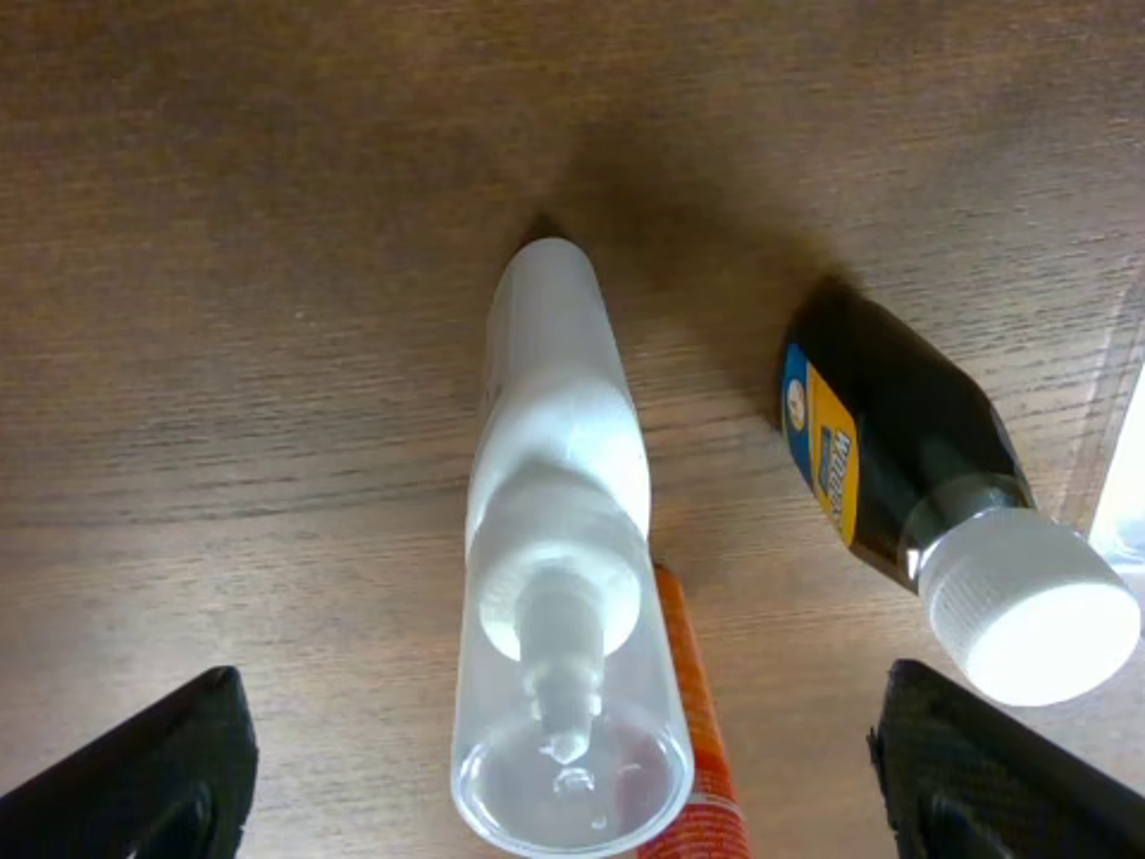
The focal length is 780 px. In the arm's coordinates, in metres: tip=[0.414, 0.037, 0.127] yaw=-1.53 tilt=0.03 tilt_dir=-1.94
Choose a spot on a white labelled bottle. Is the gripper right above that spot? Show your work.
White labelled bottle: pixel (573, 748)
Where the gripper would land: (564, 705)
Gap right in the image ≈ 0.001 m
Gap up in the image ≈ -0.002 m
Image right, in the arm's axes = (cos(yaw), sin(yaw)) = (cos(-1.53), sin(-1.53)) = (0.041, -0.999)
Image up, in the arm's axes = (-sin(yaw), cos(yaw)) = (0.999, 0.041)
Move = gap right × image right + gap up × image up = 0.001 × (0.041, -0.999) + (-0.002) × (0.999, 0.041) = (-0.002, -0.001) m
New position = tip + move = (0.414, 0.037) + (-0.002, -0.001) = (0.412, 0.036) m
Length of the move = √((-0.002)² + (-0.001)²) = 0.002 m
Lined up (within 0.02 m)? 0.002 < 0.02, so yes
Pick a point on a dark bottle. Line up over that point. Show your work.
Dark bottle: pixel (900, 449)
Where the gripper would land: (564, 705)
Gap right in the image ≈ 0.070 m
Gap up in the image ≈ -0.001 m
Image right, in the arm's axes = (cos(yaw), sin(yaw)) = (cos(-1.53), sin(-1.53)) = (0.041, -0.999)
Image up, in the arm's axes = (-sin(yaw), cos(yaw)) = (0.999, 0.041)
Move = gap right × image right + gap up × image up = 0.070 × (0.041, -0.999) + (-0.001) × (0.999, 0.041) = (0.002, -0.070) m
New position = tip + move = (0.414, 0.037) + (0.002, -0.070) = (0.416, -0.033) m
Length of the move = √(0.002² + (-0.070)²) = 0.070 m
Lined up before the move (within 0.02 m)? 0.070 ≥ 0.02, so no
